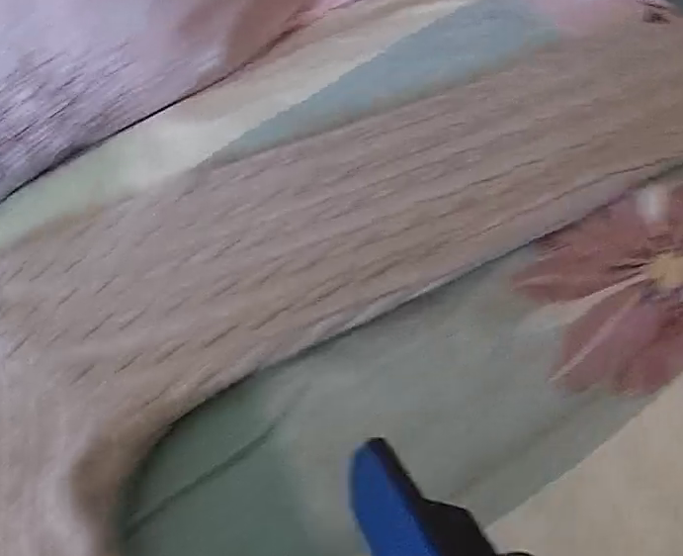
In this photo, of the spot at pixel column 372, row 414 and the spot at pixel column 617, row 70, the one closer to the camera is the spot at pixel column 372, row 414.
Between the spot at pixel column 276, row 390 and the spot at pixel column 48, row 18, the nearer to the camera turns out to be the spot at pixel column 276, row 390.
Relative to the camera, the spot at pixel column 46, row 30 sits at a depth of 33.5 cm.
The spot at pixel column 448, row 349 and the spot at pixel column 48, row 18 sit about 26.1 cm from each other.
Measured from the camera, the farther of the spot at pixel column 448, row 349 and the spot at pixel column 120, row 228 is the spot at pixel column 120, row 228.
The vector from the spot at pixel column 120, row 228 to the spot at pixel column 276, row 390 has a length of 13.7 cm.
